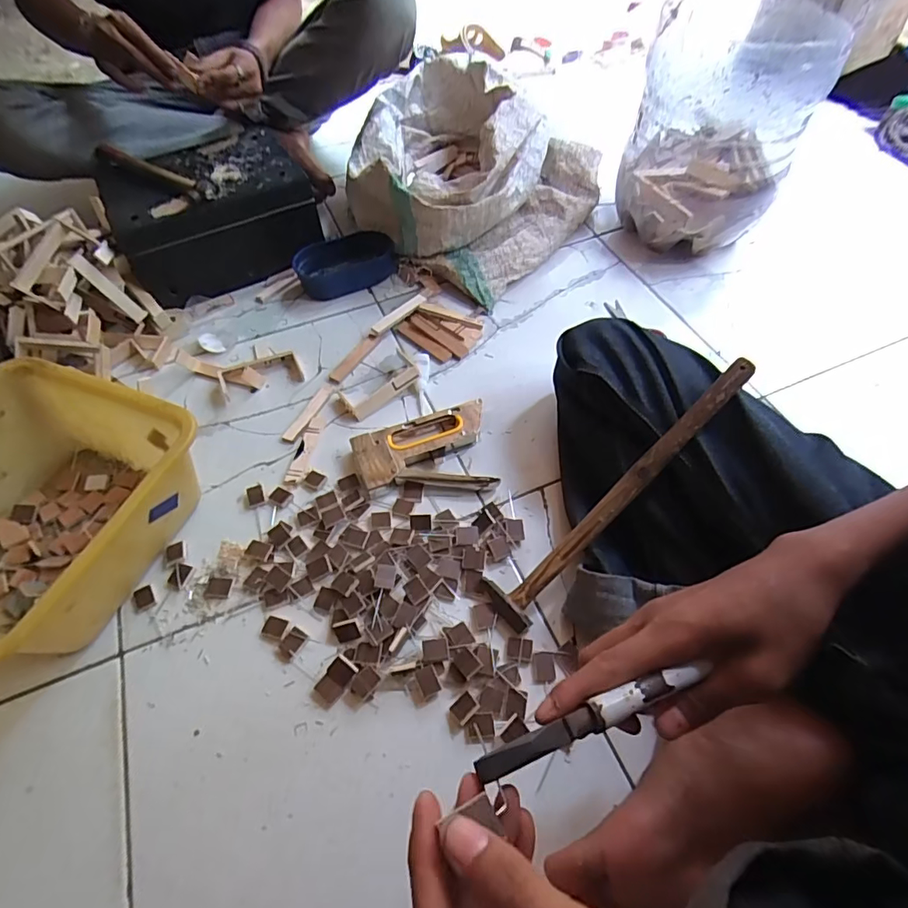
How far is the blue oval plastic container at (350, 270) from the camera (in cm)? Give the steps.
Opposite edges: (298, 279), (395, 249)
Real size ≈ 16.3 cm
Apparent size = √((395 - 298)² + (279 - 249)²) = 102 px
Focal length ≈ 500 px
Distance from the camera = focal length · real size / apparent size = 500 · 16.3 / 102 = 79.9 cm
